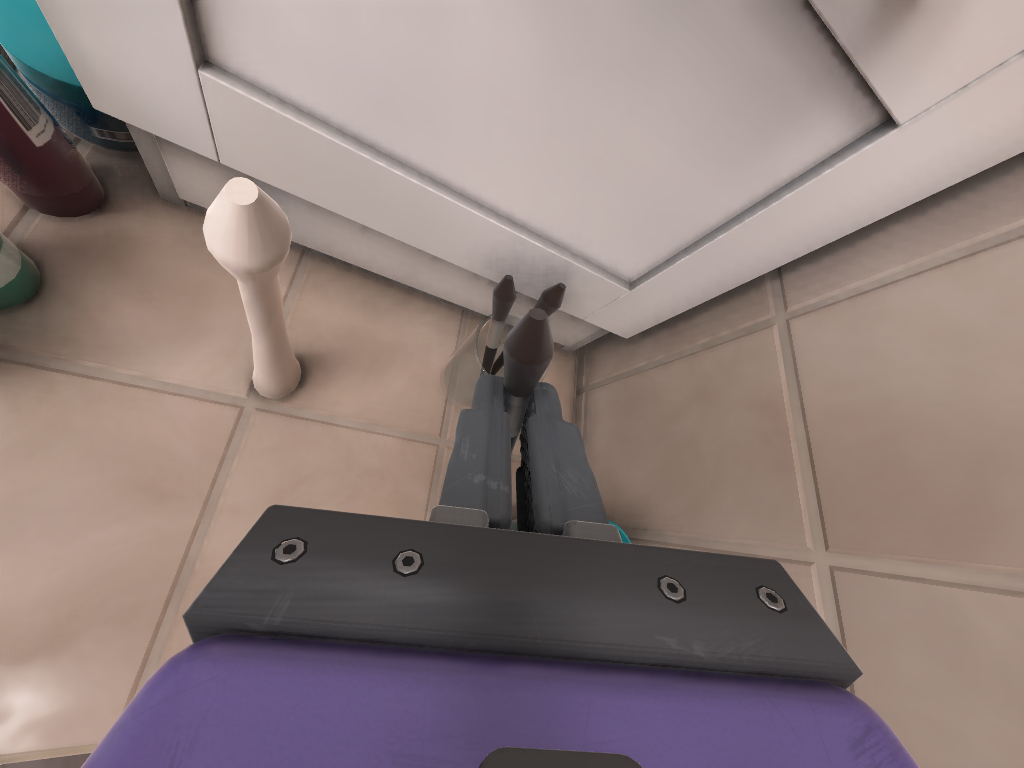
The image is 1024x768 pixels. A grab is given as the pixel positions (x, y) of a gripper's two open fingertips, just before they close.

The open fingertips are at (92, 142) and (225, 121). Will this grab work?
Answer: No

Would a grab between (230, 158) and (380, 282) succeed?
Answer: No

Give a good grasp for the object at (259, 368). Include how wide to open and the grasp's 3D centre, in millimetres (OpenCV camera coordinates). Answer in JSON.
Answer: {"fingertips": [[199, 281], [307, 236]], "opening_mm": 41, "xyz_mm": [-94, -47, 134]}

